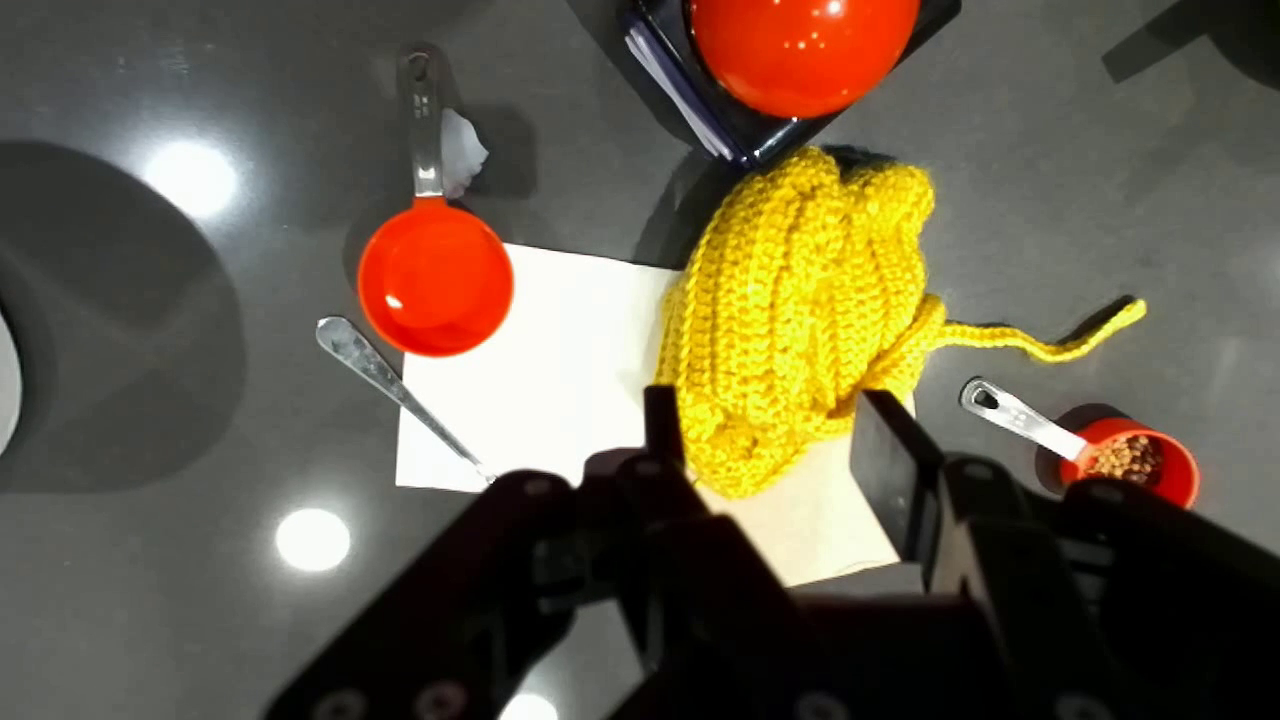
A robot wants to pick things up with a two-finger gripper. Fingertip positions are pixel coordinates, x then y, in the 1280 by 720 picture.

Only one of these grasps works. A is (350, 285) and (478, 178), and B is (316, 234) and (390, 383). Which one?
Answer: A

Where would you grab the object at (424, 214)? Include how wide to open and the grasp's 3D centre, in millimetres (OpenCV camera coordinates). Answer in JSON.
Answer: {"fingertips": [[363, 230], [528, 234]], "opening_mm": 83, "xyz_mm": [-100, -66, 377]}

